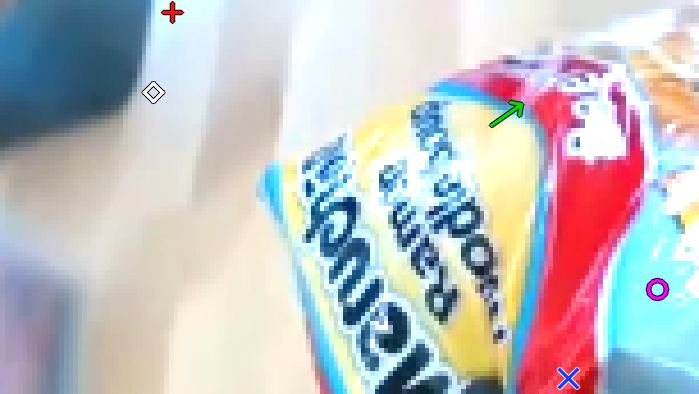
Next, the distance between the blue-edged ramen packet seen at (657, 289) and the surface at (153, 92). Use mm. 386 millimeters
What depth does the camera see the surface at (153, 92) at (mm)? 443 millimeters
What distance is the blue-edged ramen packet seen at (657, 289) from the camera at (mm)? 91 millimeters
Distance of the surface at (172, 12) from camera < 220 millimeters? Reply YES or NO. NO
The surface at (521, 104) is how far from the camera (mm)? 117 millimeters
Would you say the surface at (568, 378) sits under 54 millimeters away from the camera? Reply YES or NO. NO
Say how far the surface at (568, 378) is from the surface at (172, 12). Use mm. 424 millimeters
